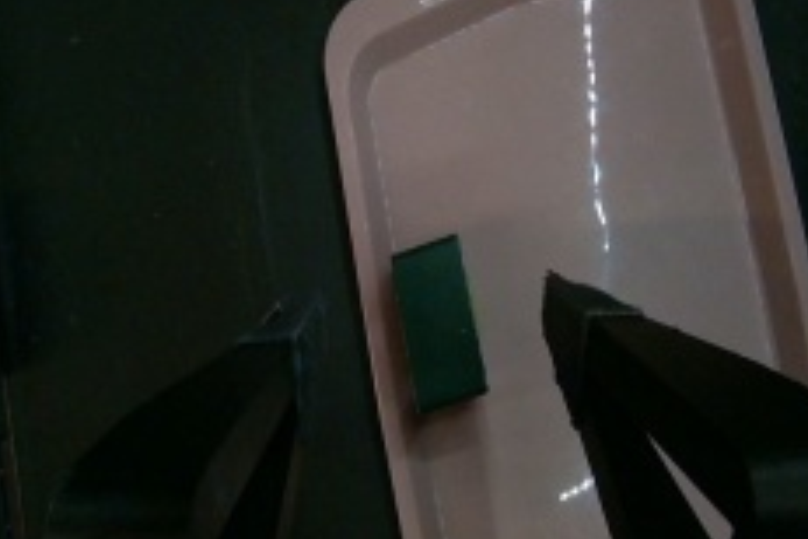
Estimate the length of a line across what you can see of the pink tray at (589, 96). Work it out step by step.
Physical span ~ 14.9 cm
Edges: (370, 346), (807, 263)
Span in pixels = sqrt((807 - 370)**2 + (346 - 263)**2) = 445 px
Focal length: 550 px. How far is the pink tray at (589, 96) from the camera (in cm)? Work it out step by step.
Depth = focal length * physical span / span in pixels = 550 * 14.9 / 445 = 18.4 cm
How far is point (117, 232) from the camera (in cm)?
19.3
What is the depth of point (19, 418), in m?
0.19
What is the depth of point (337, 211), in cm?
19.4
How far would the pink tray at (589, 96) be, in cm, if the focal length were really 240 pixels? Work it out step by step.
Depth = focal length * physical span / span in pixels = 240 * 14.9 / 445 = 8.0 cm
